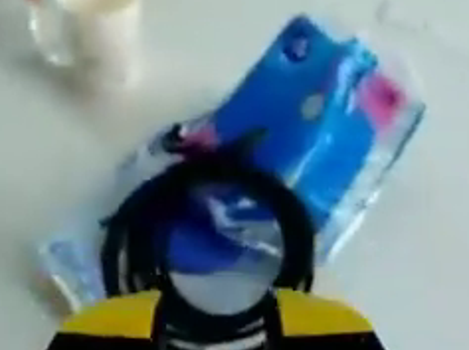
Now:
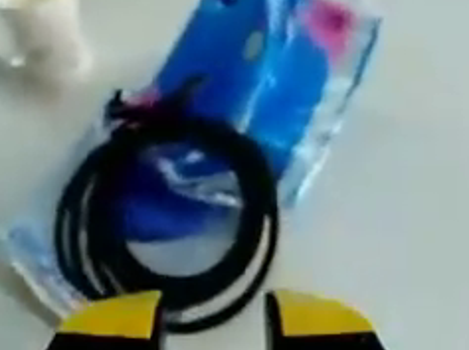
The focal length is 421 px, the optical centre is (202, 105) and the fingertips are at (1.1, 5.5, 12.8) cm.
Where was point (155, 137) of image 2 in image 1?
[208, 177]
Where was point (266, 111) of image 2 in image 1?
[314, 171]
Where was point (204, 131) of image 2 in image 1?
[258, 182]
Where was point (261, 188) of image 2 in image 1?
[301, 242]
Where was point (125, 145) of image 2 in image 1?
[178, 180]
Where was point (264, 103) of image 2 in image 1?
[314, 164]
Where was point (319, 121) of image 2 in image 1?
[358, 188]
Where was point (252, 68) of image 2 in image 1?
[309, 129]
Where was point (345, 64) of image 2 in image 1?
[389, 139]
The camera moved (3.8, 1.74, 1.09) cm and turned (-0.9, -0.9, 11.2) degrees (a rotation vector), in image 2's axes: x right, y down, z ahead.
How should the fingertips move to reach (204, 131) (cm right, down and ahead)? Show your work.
Same point in image 1: (258, 182)
Lens distortion: small
Corrected for the turn = (258, 182) rotated by (0.9, 0.9, -11.2) degrees = (278, 162)
Parallax in x = 278 - 204 = 74 px
Pixels from centre = 278 - 202 = 76 px
Depth = (focal length * move right - pixels from centre * move ahead) / parallax = (421 * 3.8 - 76 * 1.09) / 74 = (1599.8 - 82.84) / 74 = 1516.96 / 74 = 20.5 cm
Right of the camera = (x - centre x) * depth / focal length = (204 - 202) * 20.5 / 421 = 0.1 cm
Down from the camera = (y - centre y) * depth / focal length = (131 - 105) * 20.5 / 421 = 1.3 cm
Offset = (right, down, depth) - fingertips = (0.1, 1.3, 20.5) - (1.1, 5.5, 12.8) = (-1.0, -4.2, 7.7) cm
Is that point where the fingertips would close? no
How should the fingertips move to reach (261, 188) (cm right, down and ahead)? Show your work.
Same point in image 1: (301, 242)
Lens distortion: too large to triangulate
Depth by eye ≈ 17.7 cm
Right of the camera = (x - centre x) * depth / focal length = (261 - 202) * 17.7 / 421 = 2.5 cm
Down from the camera = (y - centre y) * depth / focal length = (188 - 105) * 17.7 / 421 = 3.5 cm
Offset = (right, down, depth) - fingertips = (2.5, 3.5, 17.7) - (1.1, 5.5, 12.8) = (1.4, -2.0, 4.9) cm
Is that point where the fingertips would close? no
